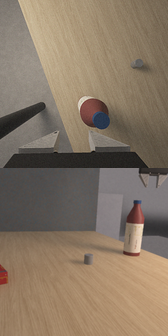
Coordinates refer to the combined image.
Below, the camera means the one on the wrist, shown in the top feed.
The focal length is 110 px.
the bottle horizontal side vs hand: Right
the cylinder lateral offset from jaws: 0.229 meters right
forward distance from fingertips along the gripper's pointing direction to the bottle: 0.088 meters
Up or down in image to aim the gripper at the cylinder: Up
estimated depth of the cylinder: 0.397 meters
